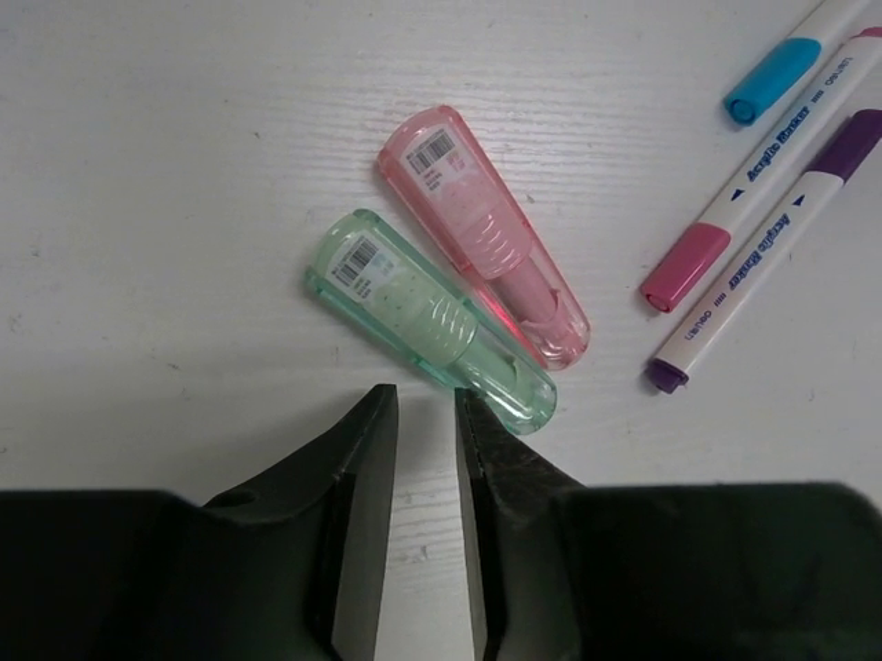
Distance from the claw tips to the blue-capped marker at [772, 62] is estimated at 0.16 m.
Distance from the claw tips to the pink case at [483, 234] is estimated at 0.05 m.
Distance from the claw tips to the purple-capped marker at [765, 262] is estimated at 0.12 m.
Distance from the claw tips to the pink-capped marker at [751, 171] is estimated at 0.13 m.
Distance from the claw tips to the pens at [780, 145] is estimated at 0.14 m.
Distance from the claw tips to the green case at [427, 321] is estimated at 0.02 m.
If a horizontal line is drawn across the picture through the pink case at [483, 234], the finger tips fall below it.
